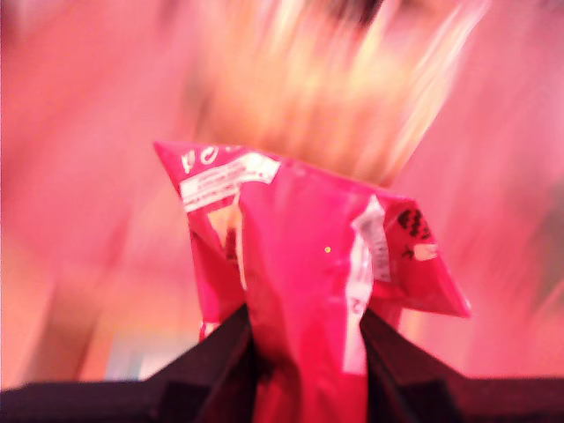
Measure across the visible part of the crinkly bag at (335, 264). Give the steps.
Physical size ≈ 6.8 cm
Opposite edges: (199, 297), (435, 241)
Size in the image = √((435 − 199)² + (297 − 241)²) = 243 px
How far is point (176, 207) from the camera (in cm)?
31.7
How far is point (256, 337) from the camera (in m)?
0.095
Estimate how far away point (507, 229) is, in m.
0.332
